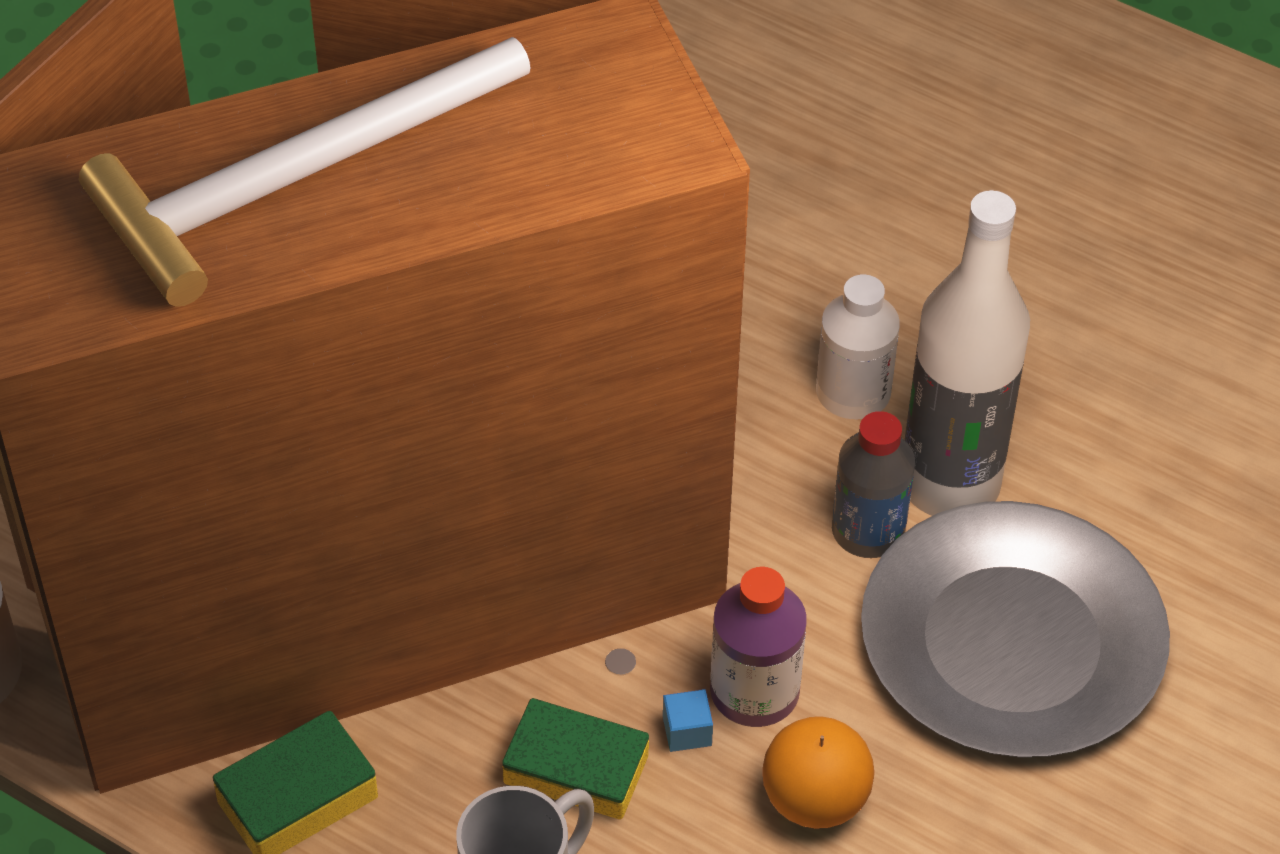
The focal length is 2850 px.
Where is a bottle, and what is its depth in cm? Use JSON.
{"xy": [757, 649], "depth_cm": 192.6}
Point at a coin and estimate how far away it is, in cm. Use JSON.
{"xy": [620, 661], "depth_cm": 202.8}
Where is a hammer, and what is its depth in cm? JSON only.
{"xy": [278, 167], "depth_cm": 168.0}
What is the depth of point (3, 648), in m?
1.976
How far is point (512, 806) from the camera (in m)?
1.850
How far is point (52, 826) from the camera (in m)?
3.008
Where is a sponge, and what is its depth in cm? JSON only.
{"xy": [576, 756], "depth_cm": 194.8}
